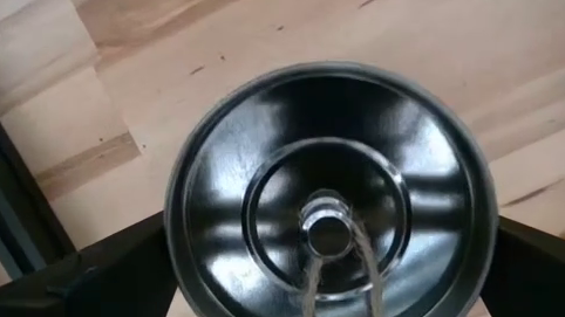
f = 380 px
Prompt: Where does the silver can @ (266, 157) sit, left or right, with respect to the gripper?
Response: Left

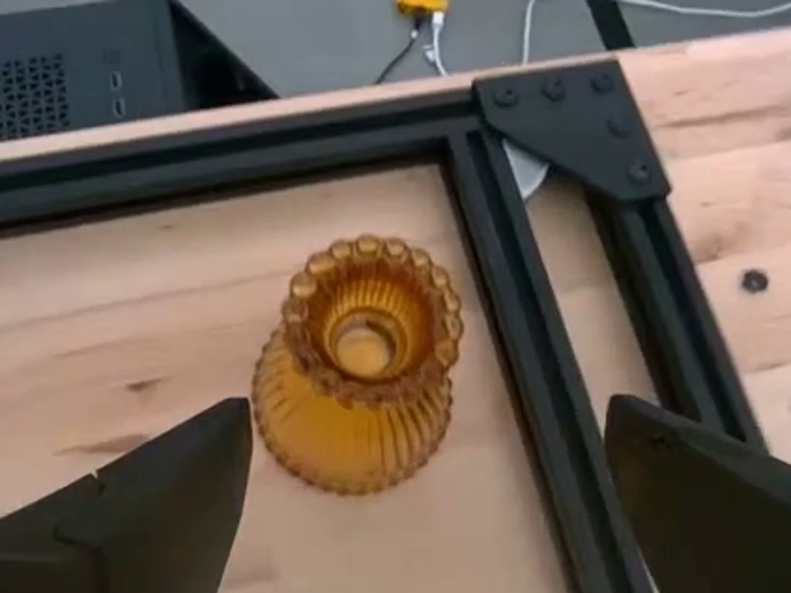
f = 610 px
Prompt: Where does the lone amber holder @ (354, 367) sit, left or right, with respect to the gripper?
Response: Left

